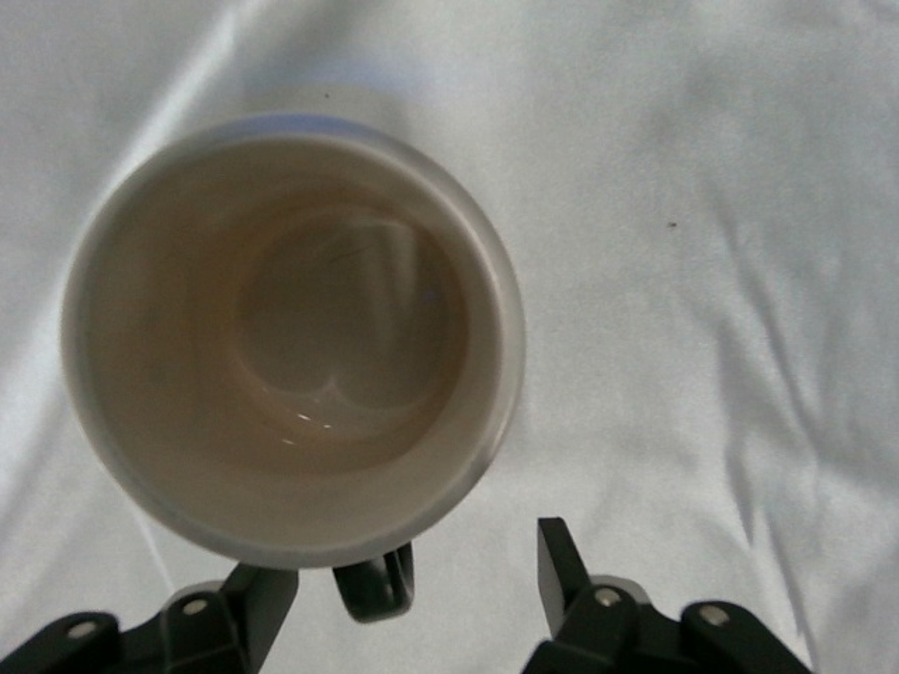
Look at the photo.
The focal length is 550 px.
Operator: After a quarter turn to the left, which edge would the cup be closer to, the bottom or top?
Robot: bottom
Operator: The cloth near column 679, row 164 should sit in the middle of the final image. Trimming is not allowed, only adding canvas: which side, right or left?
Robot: right
